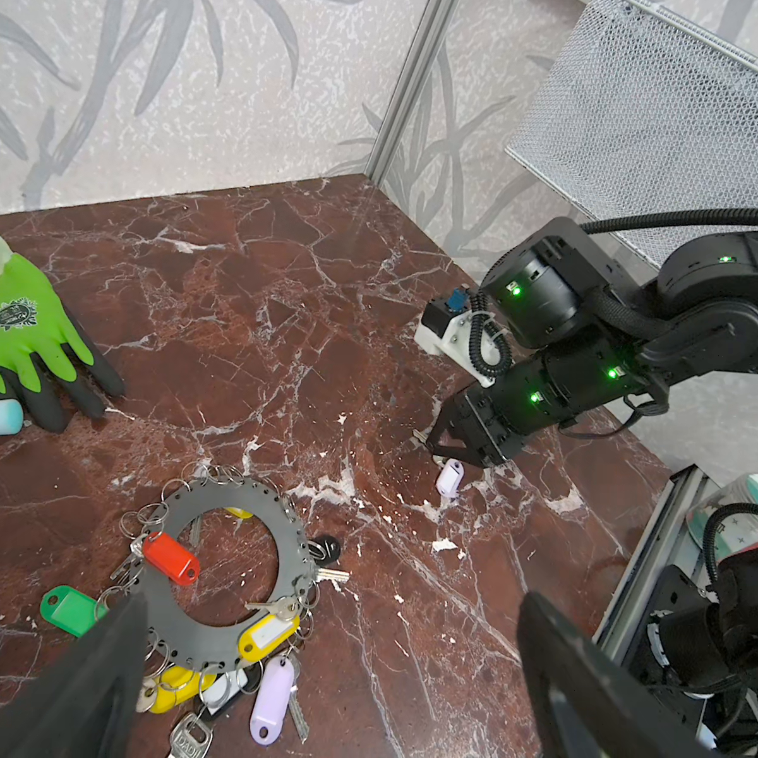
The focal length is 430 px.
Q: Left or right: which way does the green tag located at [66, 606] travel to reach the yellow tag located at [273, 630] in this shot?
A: right
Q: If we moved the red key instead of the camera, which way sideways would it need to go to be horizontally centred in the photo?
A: right
